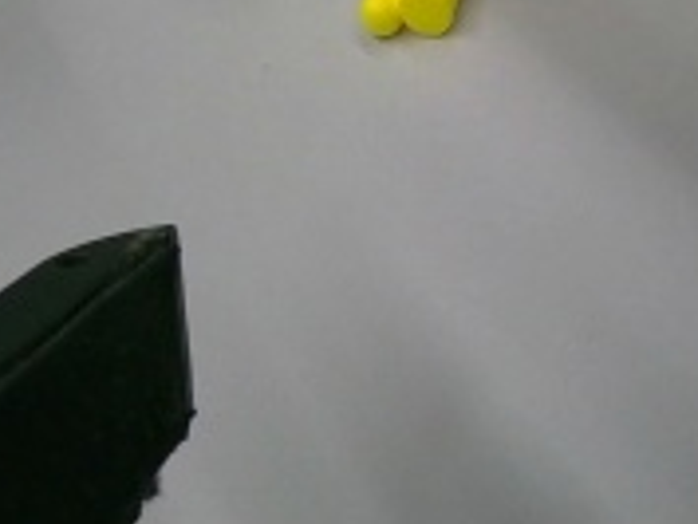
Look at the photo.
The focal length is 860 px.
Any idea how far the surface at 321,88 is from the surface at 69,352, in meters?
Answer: 0.132 meters
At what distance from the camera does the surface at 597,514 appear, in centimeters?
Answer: 13.0 centimeters
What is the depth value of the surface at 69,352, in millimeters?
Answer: 76 millimeters
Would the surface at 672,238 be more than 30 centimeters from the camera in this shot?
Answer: no
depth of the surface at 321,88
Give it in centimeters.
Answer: 19.9 centimeters
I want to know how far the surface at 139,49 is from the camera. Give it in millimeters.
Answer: 225 millimeters
